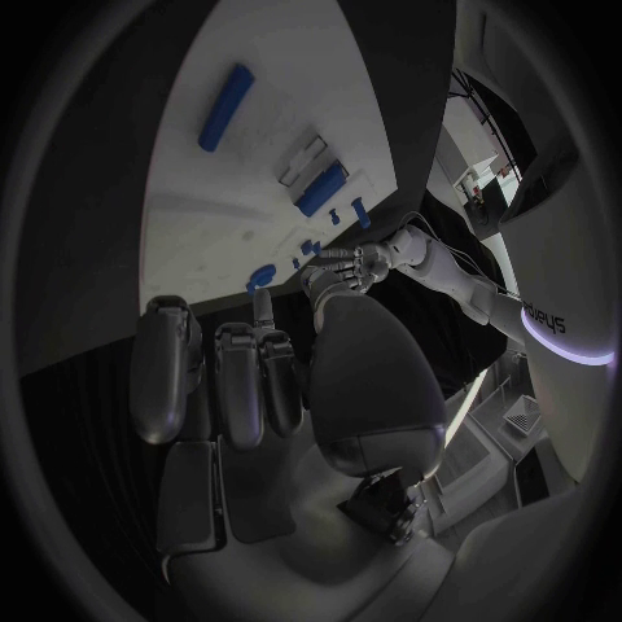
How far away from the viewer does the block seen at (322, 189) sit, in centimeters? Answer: Maybe 17.7 cm.
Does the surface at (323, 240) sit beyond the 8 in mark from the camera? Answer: yes
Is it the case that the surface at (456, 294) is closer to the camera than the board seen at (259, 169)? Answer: no
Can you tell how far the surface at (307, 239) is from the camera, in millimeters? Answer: I'd estimate 337 mm.
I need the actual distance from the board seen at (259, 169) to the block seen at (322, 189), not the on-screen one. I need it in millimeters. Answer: About 71 mm apart.
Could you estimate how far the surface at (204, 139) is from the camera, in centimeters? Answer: About 8.4 cm.
